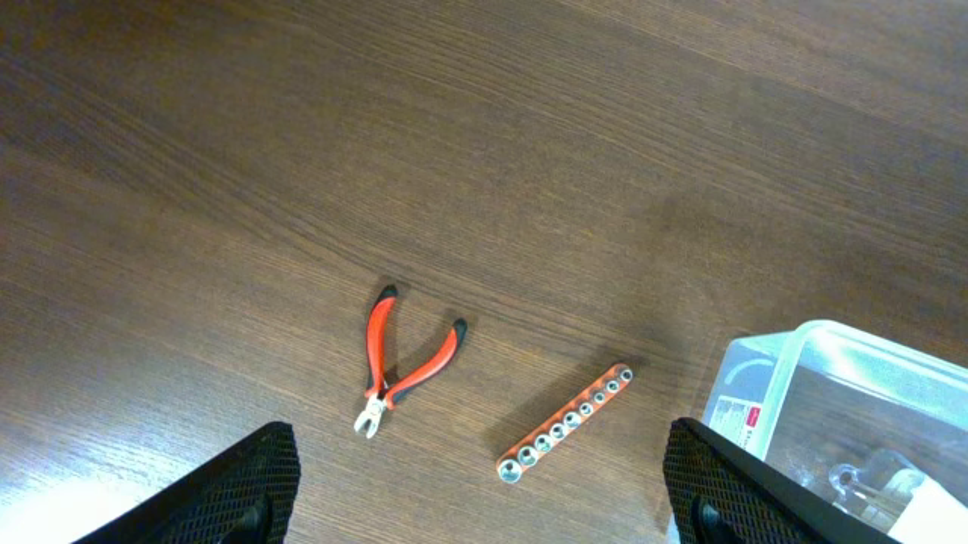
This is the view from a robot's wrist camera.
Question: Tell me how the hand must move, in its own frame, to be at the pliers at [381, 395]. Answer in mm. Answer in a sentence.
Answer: Using the gripper's own axes, the move from the fingertips to the pliers at [381, 395] is 76 mm to the left, 166 mm down and 213 mm forward.

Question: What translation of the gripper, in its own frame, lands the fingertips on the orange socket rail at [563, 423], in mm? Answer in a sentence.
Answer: It's 57 mm to the right, 186 mm down and 205 mm forward in the gripper's frame.

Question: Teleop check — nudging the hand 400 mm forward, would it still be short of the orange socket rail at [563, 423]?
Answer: No

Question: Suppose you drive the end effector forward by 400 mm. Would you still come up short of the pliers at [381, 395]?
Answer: No

